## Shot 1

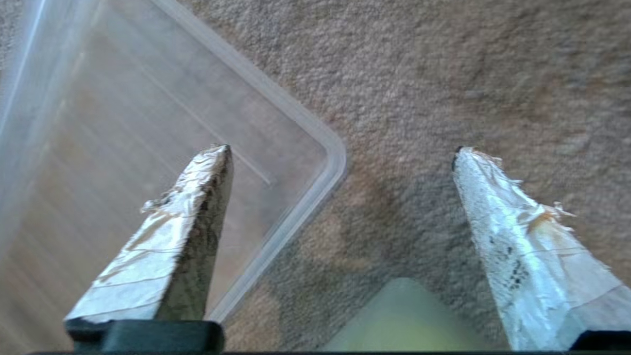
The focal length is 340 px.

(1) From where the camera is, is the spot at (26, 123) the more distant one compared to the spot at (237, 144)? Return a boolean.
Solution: True
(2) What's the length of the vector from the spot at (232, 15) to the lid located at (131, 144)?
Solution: Roughly 10.2 centimetres
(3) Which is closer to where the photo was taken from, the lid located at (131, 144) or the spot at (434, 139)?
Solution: The spot at (434, 139)
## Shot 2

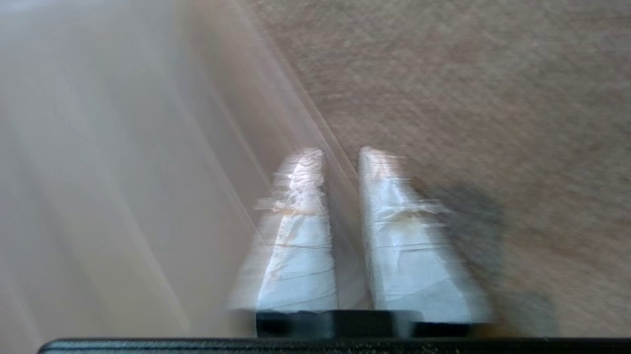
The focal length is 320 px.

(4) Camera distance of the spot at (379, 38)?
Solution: Roughly 16.3 centimetres
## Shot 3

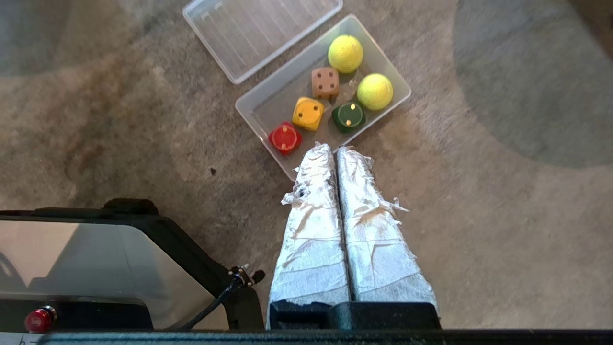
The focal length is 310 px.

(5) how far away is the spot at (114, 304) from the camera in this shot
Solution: Roughly 37.9 centimetres
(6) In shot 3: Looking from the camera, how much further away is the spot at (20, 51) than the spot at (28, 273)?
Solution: Roughly 24.8 centimetres
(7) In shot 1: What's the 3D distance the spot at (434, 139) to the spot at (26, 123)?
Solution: Roughly 27.5 centimetres
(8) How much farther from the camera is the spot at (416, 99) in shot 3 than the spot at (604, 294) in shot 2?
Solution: 52.0 centimetres
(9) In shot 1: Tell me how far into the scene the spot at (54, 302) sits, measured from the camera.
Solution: Roughly 26.7 centimetres
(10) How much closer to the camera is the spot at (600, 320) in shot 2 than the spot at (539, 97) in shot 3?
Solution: 52.1 centimetres
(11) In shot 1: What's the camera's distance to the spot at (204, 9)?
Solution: Roughly 17.8 centimetres
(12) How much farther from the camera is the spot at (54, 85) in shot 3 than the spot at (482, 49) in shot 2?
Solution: 47.9 centimetres
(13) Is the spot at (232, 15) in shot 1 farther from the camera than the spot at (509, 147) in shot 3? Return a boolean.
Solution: False
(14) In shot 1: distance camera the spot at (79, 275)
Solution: Roughly 25.1 centimetres
